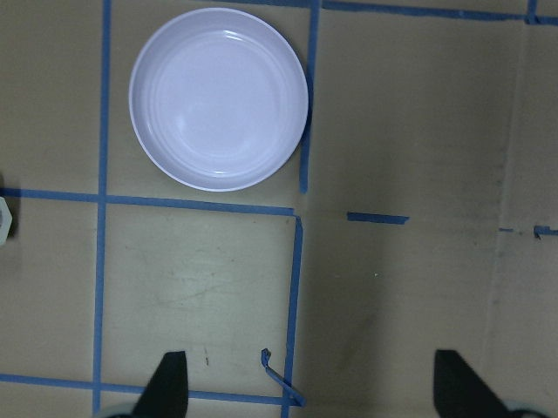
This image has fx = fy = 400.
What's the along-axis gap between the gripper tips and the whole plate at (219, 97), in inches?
12.8 in
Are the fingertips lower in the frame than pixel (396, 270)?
Yes
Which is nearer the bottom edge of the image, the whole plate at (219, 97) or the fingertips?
The fingertips
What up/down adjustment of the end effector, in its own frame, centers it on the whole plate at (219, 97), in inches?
6.1 in up
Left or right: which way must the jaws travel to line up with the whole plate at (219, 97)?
Left
